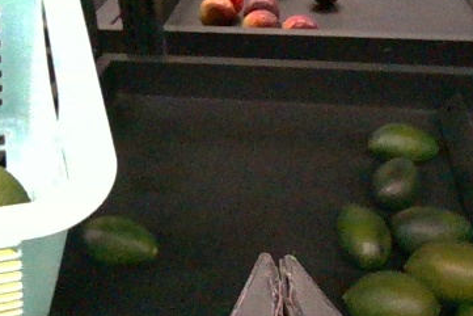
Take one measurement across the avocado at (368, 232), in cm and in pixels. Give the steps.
True span ≈ 5.8 cm
Edge pixels: (343, 246), (386, 224)
Apparent span = √((386 − 343)² + (246 − 224)²) = 48 px
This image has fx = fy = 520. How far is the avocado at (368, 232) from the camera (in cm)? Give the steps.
Depth = focal length × true span ÷ apparent span = 520 × 5.8 ÷ 48 = 62.8 cm
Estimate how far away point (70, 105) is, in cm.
25.6
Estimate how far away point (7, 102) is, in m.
0.453
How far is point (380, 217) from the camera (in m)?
0.672
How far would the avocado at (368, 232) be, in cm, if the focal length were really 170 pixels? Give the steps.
Depth = focal length × true span ÷ apparent span = 170 × 5.8 ÷ 48 = 20.5 cm
